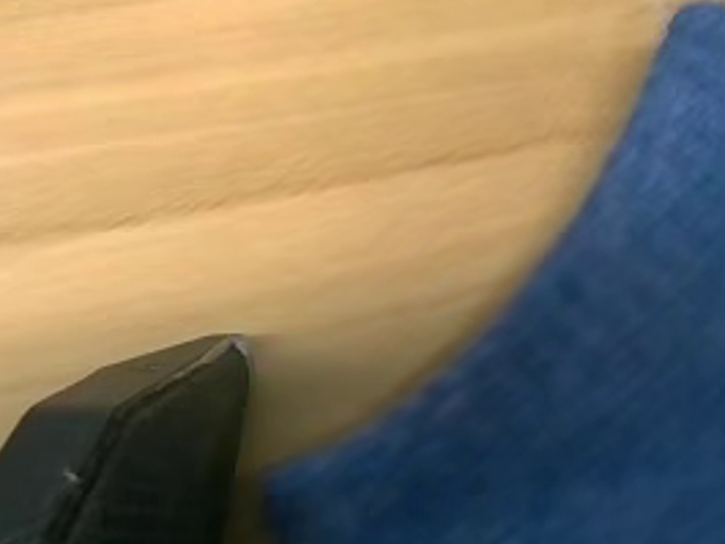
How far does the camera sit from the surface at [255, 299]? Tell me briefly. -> About 11.1 cm.
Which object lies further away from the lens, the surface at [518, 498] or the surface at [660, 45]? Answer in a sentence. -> It would be the surface at [660, 45].
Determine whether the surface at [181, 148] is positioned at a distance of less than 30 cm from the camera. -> Yes
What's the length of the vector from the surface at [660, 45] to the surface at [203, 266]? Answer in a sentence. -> That's roughly 5.6 cm.
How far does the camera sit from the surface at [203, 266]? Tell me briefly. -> Approximately 11.3 cm.
